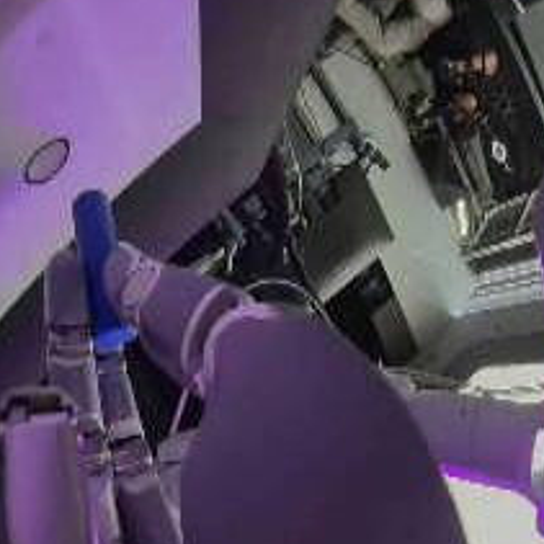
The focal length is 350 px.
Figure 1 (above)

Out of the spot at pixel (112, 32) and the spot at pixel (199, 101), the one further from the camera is the spot at pixel (199, 101).
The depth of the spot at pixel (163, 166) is 253mm.
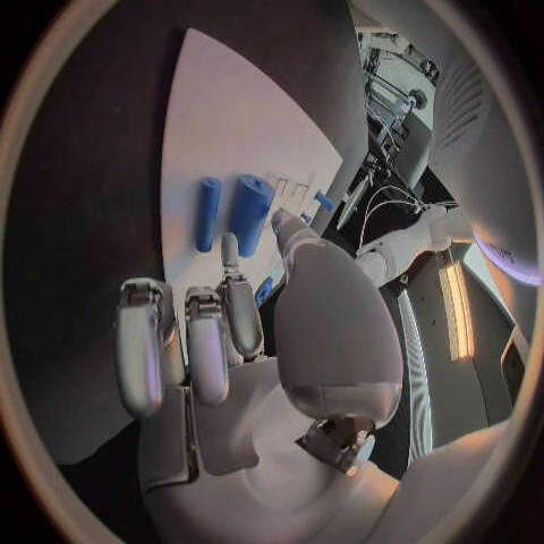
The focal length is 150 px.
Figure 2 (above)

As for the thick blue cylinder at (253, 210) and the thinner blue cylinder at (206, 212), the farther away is the thick blue cylinder.
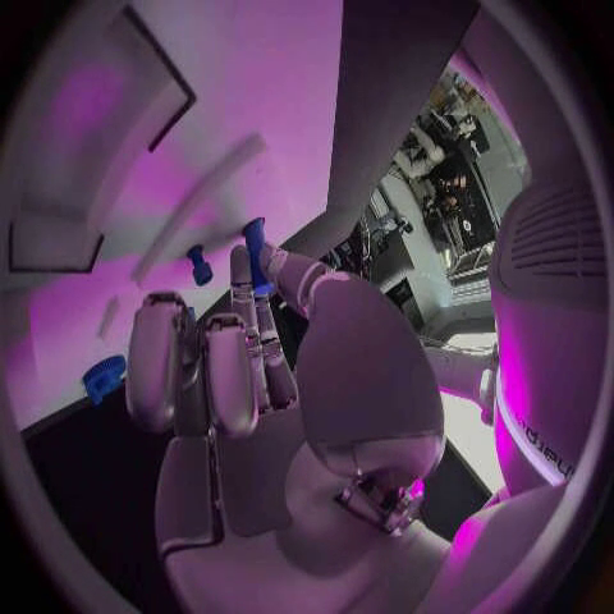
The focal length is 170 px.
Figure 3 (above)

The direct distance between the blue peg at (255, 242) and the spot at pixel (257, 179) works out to 38mm.
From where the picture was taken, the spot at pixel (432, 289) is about 2603mm away.
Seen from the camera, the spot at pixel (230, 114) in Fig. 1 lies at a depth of 280mm.
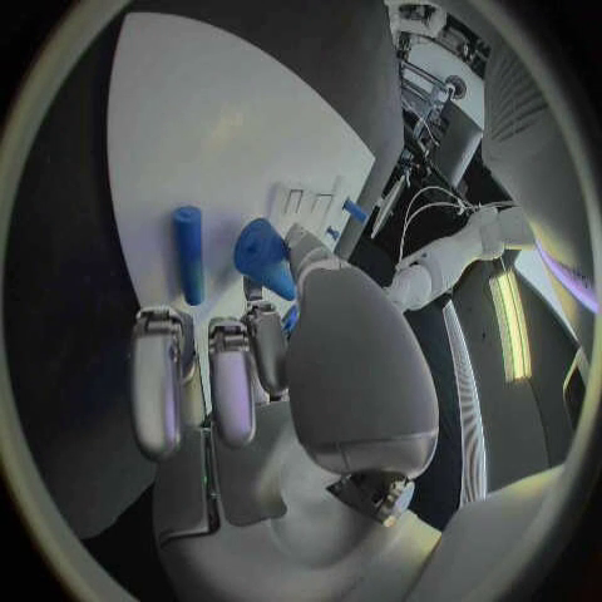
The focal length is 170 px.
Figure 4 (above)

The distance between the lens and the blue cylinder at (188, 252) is 74mm.
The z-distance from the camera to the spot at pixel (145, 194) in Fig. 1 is 269mm.
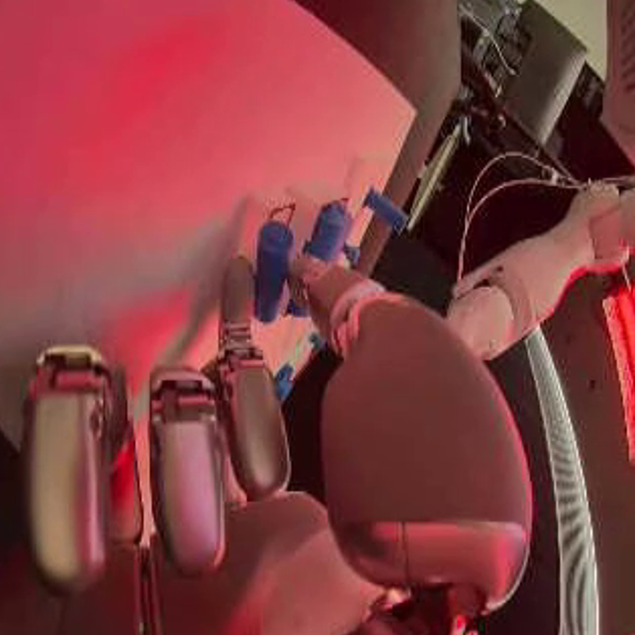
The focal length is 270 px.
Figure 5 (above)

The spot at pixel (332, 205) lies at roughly 146mm from the camera.
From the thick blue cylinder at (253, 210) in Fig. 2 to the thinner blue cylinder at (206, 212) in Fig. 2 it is 39mm.
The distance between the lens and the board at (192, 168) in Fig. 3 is 59mm.
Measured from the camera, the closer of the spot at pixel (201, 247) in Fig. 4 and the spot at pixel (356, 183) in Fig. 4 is the spot at pixel (201, 247) in Fig. 4.
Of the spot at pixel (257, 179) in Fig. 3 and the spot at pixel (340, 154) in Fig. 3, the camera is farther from the spot at pixel (340, 154) in Fig. 3.
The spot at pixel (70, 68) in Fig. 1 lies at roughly 101mm from the camera.
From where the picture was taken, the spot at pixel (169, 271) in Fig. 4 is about 84mm away.
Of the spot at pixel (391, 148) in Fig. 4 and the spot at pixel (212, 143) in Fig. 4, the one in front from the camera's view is the spot at pixel (212, 143) in Fig. 4.
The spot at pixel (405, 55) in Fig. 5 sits 180mm from the camera.
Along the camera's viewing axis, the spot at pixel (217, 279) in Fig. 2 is 192mm out.
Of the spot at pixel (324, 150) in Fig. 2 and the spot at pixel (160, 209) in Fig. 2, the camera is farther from the spot at pixel (324, 150) in Fig. 2.
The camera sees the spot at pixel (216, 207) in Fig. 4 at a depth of 90mm.
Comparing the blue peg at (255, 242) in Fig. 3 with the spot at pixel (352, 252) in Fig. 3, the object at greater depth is the spot at pixel (352, 252) in Fig. 3.
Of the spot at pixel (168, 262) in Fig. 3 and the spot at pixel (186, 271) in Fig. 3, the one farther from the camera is the spot at pixel (186, 271) in Fig. 3.
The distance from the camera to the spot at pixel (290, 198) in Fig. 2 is 189mm.
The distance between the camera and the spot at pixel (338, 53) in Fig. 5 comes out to 111mm.
